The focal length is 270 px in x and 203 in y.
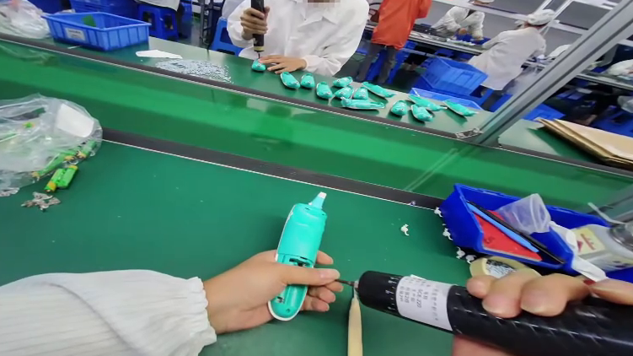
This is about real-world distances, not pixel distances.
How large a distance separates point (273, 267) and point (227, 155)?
243mm

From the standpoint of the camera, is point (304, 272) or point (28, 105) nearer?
point (304, 272)

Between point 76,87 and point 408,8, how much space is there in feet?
10.413

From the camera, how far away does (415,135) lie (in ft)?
2.660

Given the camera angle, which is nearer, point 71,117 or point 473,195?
point 71,117

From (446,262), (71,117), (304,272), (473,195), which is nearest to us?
(304,272)

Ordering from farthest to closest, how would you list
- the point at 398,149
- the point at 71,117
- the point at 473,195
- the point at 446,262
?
1. the point at 398,149
2. the point at 473,195
3. the point at 446,262
4. the point at 71,117

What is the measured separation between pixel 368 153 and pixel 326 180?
52.6 cm

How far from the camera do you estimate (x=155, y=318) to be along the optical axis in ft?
0.572

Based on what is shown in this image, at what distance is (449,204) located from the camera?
1.434 ft

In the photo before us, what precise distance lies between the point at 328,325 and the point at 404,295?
0.114 metres

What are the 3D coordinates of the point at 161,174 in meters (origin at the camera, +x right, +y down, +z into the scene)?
(-0.214, -0.006, 0.338)

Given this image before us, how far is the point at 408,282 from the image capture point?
0.687 feet

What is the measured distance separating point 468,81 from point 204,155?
331.0cm

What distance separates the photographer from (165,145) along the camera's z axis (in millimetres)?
378

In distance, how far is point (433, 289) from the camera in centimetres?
19.8

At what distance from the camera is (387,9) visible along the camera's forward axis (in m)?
2.681

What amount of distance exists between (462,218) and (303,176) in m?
0.224

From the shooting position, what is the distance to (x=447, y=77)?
2821 millimetres

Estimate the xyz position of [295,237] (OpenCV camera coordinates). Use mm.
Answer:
(-23, 77, 274)

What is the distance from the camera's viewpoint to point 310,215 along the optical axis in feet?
0.953

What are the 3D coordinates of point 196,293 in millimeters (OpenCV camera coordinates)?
(-91, 115, 201)
